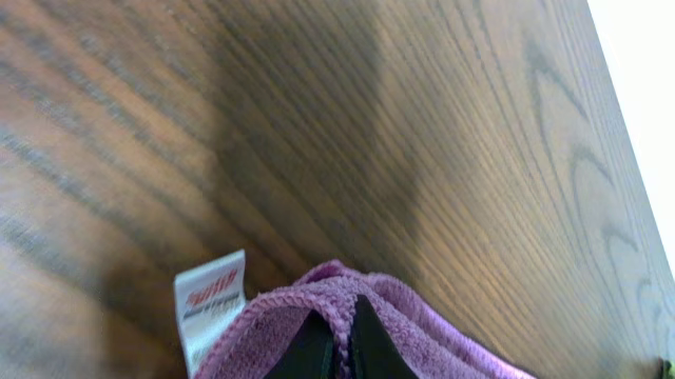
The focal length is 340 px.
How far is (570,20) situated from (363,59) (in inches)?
8.10

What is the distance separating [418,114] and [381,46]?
0.035 meters

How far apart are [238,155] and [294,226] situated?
1.29 inches

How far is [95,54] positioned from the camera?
0.292 ft

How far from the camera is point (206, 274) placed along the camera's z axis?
0.347 feet

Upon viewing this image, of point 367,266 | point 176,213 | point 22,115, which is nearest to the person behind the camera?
point 22,115

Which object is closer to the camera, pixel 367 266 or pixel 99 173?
pixel 99 173

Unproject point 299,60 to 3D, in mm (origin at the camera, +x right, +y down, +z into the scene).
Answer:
(-15, -47, 123)

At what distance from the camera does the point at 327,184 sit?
0.437ft

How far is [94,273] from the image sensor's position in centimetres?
9.2

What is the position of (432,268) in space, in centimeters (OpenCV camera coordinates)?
(4.7, 4.0, 17.2)

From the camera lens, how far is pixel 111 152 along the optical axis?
92 mm

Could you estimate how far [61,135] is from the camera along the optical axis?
86mm

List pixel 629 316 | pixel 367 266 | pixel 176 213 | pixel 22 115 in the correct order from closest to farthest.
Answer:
pixel 22 115 → pixel 176 213 → pixel 367 266 → pixel 629 316

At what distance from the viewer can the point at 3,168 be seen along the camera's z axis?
0.080 metres

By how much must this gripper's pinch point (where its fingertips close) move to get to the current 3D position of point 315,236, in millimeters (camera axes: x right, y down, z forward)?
(-8, -16, 36)

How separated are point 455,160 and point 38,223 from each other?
0.166 meters

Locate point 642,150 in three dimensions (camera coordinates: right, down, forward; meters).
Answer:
(0.321, -0.043, 0.359)

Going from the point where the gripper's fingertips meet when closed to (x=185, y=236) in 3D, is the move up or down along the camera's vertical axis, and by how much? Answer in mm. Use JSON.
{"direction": "up", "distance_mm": 20}

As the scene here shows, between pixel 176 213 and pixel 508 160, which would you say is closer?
pixel 176 213

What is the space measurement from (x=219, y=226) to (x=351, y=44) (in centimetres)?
8.6

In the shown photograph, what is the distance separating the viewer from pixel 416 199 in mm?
162

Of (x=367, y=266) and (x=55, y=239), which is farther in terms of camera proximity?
(x=367, y=266)

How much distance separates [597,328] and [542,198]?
175 millimetres

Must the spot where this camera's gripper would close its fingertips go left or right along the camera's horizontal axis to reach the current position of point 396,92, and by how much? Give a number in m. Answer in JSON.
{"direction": "right", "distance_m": 0.026}

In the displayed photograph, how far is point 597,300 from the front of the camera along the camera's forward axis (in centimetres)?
31.0

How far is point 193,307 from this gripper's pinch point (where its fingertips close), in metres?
0.045
